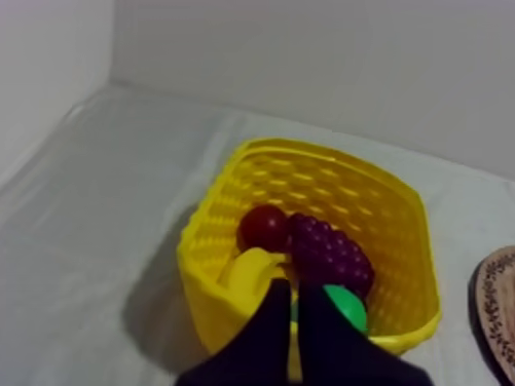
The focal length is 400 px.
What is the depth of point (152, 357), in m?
0.296
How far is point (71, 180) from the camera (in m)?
0.460
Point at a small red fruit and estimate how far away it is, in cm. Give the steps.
Location: (262, 228)
Opposite edges: (241, 222), (288, 232)
Size in pixels = sqrt((288 - 241)^2 + (232 - 222)^2) = 48 px
Real size: about 4.9 cm
Distance = focal length * real size / size in pixels = 400 * 4.9 / 48 = 40.8 cm
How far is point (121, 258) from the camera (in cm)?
37.6
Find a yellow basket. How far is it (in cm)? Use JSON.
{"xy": [294, 175], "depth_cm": 41.7}
